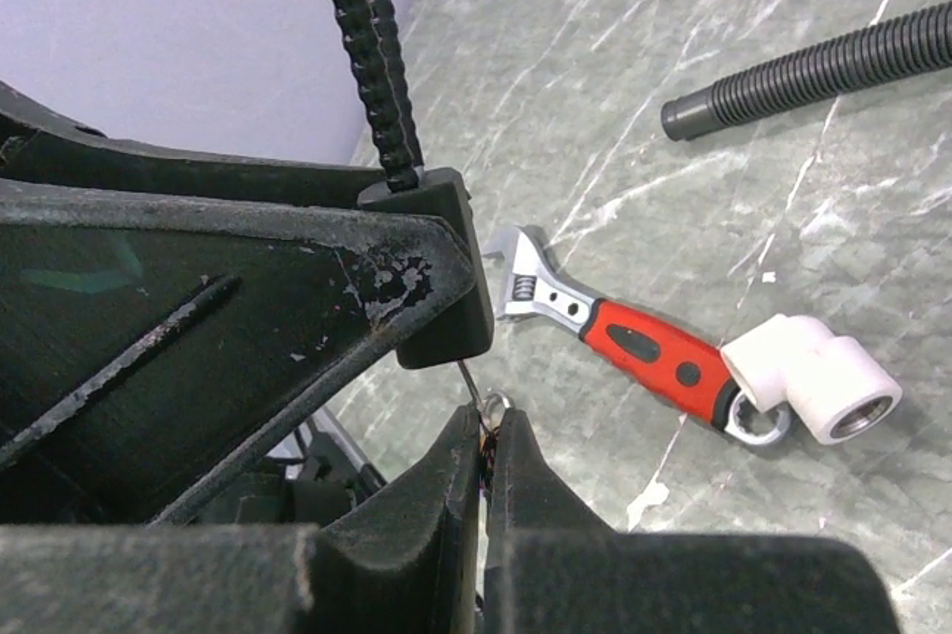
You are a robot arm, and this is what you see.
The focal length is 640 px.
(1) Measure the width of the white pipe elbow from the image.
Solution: 1.5 inches
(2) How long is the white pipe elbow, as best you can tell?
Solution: 2.4 inches
